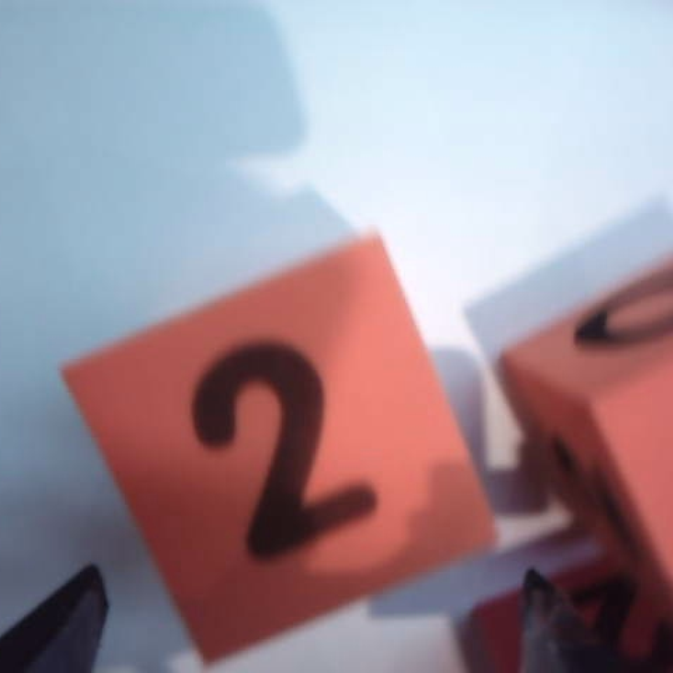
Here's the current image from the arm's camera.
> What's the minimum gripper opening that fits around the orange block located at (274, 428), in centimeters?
about 5.0 centimeters
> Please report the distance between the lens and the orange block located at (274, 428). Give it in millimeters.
about 95 millimeters
